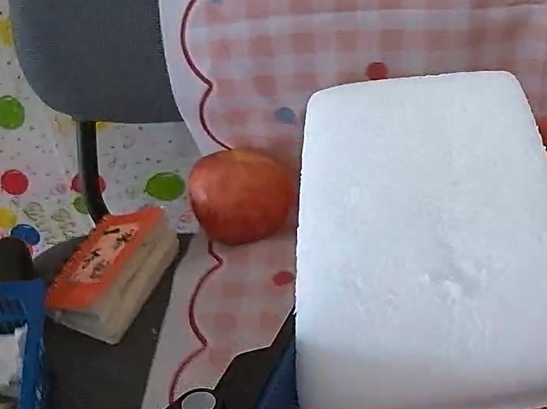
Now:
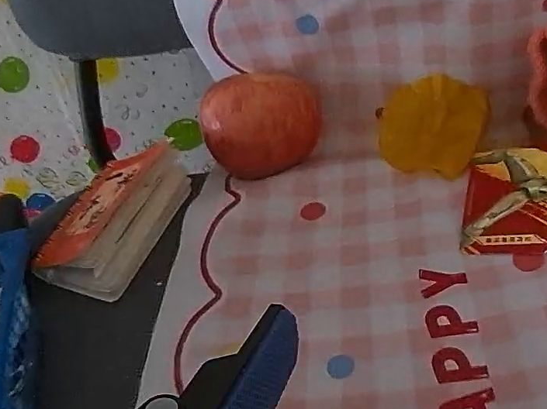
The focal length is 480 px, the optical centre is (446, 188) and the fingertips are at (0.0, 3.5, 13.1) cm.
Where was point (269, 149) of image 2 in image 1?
[248, 223]
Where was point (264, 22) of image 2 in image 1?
[247, 109]
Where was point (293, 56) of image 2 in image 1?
[269, 138]
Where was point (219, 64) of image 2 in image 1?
[207, 140]
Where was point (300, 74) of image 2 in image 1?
[275, 155]
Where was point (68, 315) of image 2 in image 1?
[76, 353]
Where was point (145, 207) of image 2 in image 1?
[143, 265]
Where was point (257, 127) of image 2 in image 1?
[238, 203]
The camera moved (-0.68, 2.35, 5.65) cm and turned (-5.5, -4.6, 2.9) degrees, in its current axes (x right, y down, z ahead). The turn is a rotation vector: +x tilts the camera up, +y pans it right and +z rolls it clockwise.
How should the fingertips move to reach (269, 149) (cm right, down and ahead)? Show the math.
Match in image 1: (248, 223)
Lens distortion: too large to triangulate
Depth: about 28.5 cm
Right of the camera: about -11.0 cm
Down from the camera: about -2.4 cm
From the fingertips = (right, down, depth) - fingertips = (-11.0, -2.4, 28.5) - (0.0, 3.5, 13.1) = (-11.0, -5.9, 15.4) cm
Would the fingertips close on that exact spot? no
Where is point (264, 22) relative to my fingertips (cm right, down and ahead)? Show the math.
Match in image 1: (247, 109)
Lens distortion: too large to triangulate
Depth: about 28.0 cm
Right of the camera: about -11.7 cm
Down from the camera: about -10.7 cm
From the fingertips = (right, down, depth) - fingertips = (-11.7, -10.7, 28.0) - (0.0, 3.5, 13.1) = (-11.7, -14.2, 14.9) cm
Would the fingertips close on that exact spot? no
